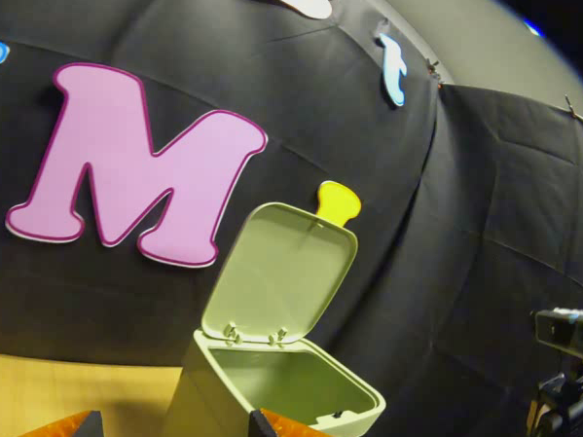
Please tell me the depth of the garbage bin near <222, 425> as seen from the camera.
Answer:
about 0.222 metres
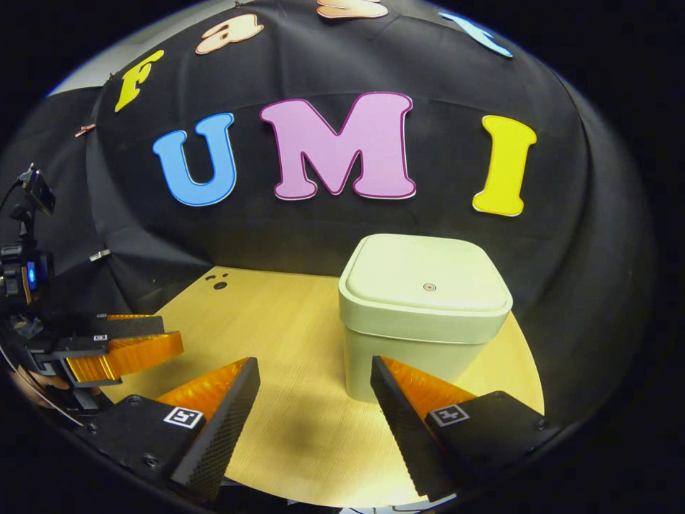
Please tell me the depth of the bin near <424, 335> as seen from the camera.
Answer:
about 0.207 metres
